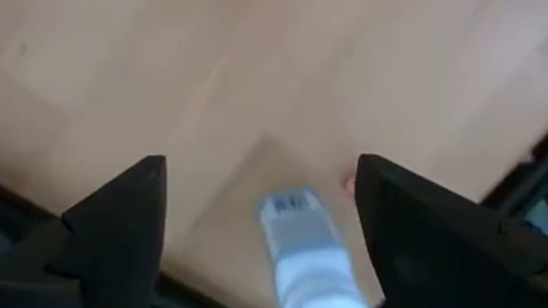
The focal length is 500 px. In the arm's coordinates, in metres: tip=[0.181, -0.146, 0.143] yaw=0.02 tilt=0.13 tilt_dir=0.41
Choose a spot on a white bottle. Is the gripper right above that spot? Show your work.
White bottle: pixel (308, 282)
Going straight down, the gripper lands at: (198, 41)
Offset right in the picture ≈ 0.043 m
Offset up in the picture ≈ -0.100 m
Picture right, in the arm's axes = (cos(yaw), sin(yaw)) = (cos(0.02), sin(0.02)) = (1.000, 0.020)
Picture up, in the arm's axes = (-sin(yaw), cos(yaw)) = (-0.020, 1.000)
Move = offset right × picture right + offset up × picture up = 0.043 × (1.000, 0.020) + (-0.100) × (-0.020, 1.000) = (0.045, -0.099) m
Goal = tip + move = (0.181, -0.146) + (0.045, -0.099) = (0.226, -0.245) m
Distance to move = √(0.045² + (-0.099)²) = 0.109 m
Lined up (within 0.02 m)? 0.109 ≥ 0.02, so no
